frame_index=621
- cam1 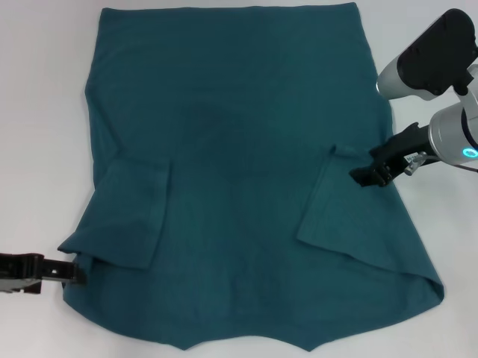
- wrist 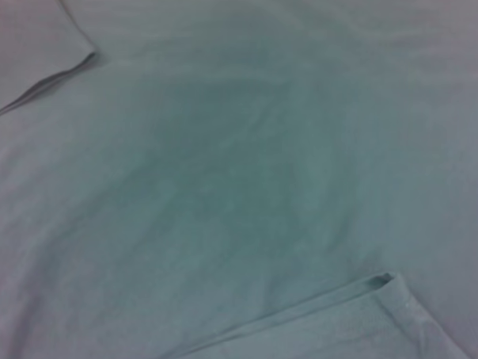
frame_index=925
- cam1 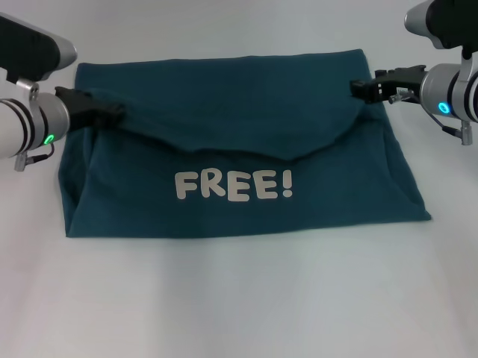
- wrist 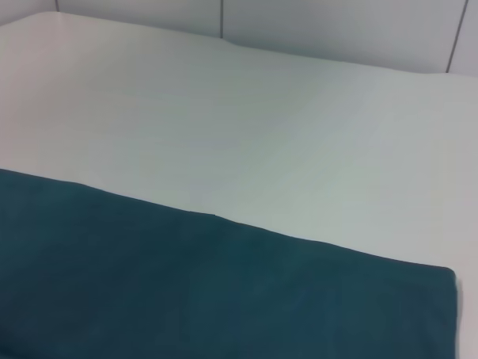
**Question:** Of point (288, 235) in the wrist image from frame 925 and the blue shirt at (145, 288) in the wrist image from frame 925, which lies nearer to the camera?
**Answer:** Closer: the blue shirt at (145, 288) in the wrist image from frame 925

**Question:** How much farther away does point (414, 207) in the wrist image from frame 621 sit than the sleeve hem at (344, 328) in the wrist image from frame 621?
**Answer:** My estimate is 5.0cm.

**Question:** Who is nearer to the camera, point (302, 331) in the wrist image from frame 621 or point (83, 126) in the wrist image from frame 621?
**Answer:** It's point (302, 331) in the wrist image from frame 621.

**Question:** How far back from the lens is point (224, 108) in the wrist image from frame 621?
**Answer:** Point (224, 108) in the wrist image from frame 621 sits about 34.5cm away.

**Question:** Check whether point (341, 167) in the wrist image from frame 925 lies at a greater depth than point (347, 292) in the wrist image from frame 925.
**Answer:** yes

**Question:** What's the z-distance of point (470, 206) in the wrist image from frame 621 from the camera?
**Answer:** Around 32.8cm.

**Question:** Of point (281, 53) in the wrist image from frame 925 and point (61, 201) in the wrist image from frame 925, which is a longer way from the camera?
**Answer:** Point (281, 53) in the wrist image from frame 925 is the more distant one.

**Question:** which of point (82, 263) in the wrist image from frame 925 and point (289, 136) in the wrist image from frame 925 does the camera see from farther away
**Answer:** Point (289, 136) in the wrist image from frame 925 is more distant.

